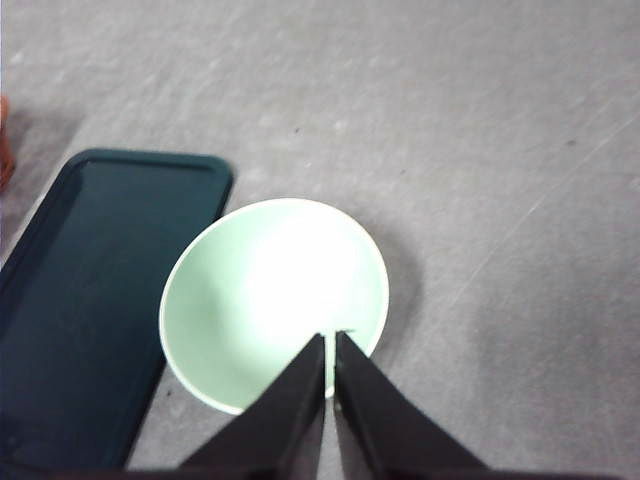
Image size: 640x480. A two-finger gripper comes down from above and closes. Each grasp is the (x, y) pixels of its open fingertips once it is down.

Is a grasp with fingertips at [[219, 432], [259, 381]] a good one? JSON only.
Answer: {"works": true}

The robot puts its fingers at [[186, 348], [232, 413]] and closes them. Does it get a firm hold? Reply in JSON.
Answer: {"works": false, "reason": "too_narrow"}

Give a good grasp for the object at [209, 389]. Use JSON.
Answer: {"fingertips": [[165, 367], [220, 336]]}

